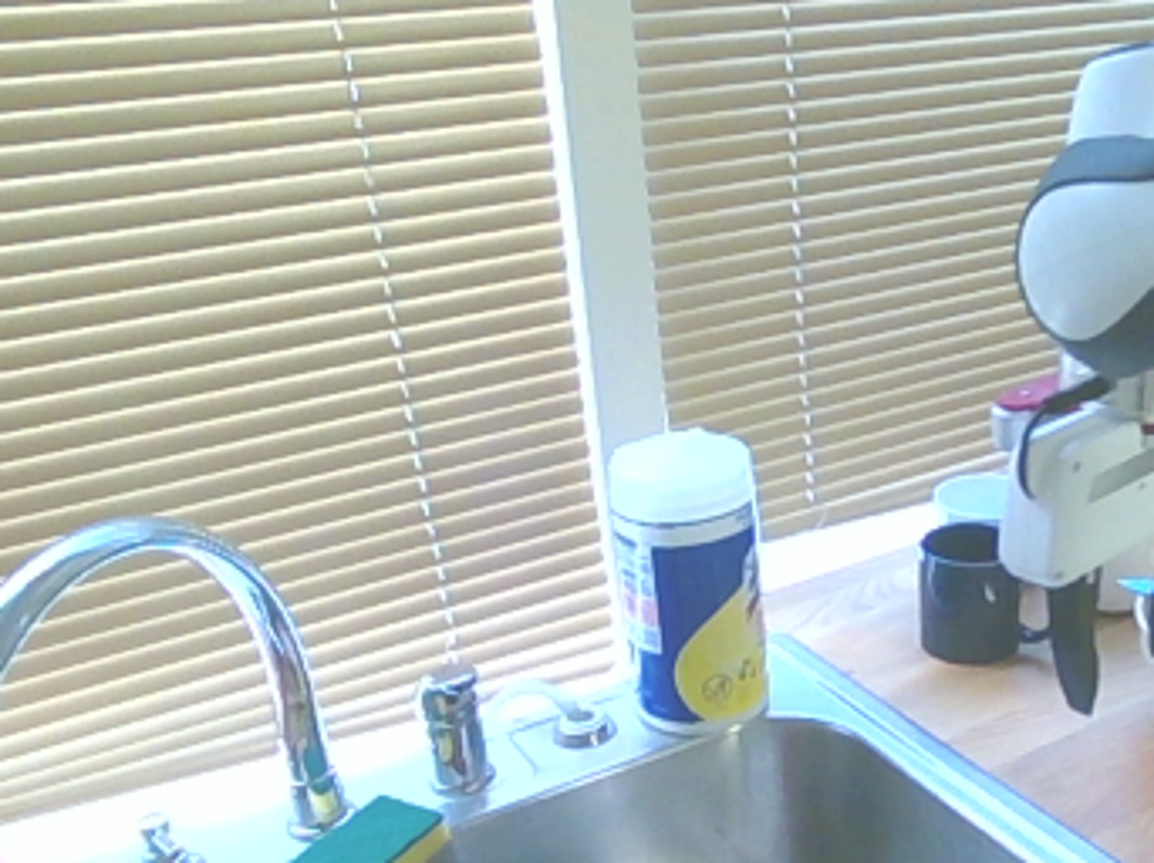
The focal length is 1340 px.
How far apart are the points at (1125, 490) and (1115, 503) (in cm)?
1.0
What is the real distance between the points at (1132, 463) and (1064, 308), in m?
0.171
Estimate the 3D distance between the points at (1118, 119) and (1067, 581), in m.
0.236
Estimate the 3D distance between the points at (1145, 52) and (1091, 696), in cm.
33.9
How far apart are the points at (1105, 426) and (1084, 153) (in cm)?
16.8
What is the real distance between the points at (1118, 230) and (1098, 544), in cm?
21.2
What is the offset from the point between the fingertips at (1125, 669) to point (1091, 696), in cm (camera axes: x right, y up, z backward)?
-3.0, -1.1, 3.9
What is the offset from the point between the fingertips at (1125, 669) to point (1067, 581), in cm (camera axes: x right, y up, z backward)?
-5.0, 5.4, 7.1
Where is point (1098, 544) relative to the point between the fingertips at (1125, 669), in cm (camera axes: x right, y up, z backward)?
-3.8, 7.4, 8.8
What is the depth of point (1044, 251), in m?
0.564
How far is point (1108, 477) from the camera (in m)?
0.696
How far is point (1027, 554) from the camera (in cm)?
68.3
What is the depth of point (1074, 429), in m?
0.674
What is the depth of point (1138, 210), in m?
0.526
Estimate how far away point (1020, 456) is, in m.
0.664
